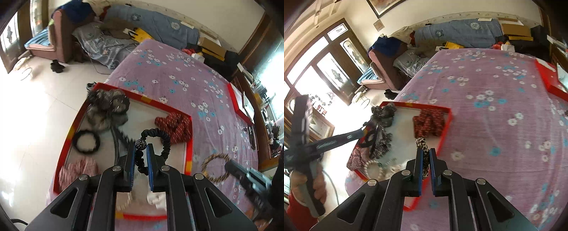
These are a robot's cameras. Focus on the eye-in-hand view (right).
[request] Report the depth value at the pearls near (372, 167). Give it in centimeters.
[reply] The depth is 27 cm.
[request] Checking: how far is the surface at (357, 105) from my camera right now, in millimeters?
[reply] That's 2503 mm.
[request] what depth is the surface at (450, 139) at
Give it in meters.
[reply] Approximately 0.26 m.
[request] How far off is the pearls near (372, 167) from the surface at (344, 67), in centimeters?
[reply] approx 352 cm
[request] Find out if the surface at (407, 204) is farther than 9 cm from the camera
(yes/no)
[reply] yes
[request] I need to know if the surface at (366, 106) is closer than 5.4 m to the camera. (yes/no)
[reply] yes
